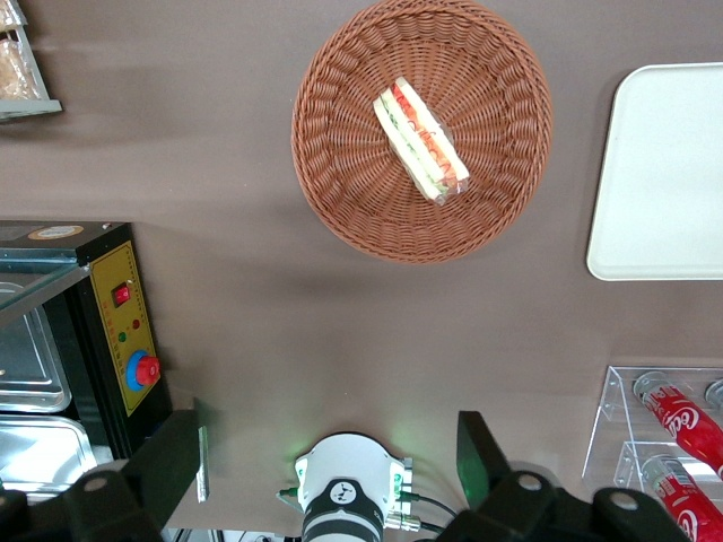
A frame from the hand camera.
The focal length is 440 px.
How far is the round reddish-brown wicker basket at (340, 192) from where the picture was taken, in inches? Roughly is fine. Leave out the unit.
22

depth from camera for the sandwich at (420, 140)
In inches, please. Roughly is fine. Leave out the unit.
18

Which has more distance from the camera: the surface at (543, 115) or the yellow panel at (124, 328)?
yellow panel at (124, 328)

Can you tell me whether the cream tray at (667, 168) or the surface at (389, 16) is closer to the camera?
surface at (389, 16)

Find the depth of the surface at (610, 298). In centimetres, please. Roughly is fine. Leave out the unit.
61

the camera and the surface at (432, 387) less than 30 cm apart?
No

